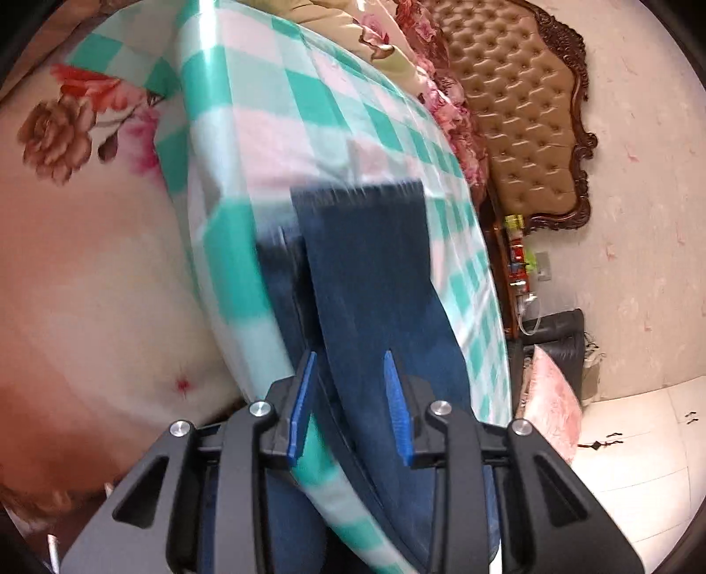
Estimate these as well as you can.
The real-world distance between pixel (544, 431) and pixel (281, 73) is approximately 123 cm.
Of the two, pixel (474, 165) and pixel (278, 68), the farther is pixel (474, 165).
The range from the camera to pixel (281, 73) is 13 cm.
The camera sees pixel (502, 141) at a depth of 114 cm.
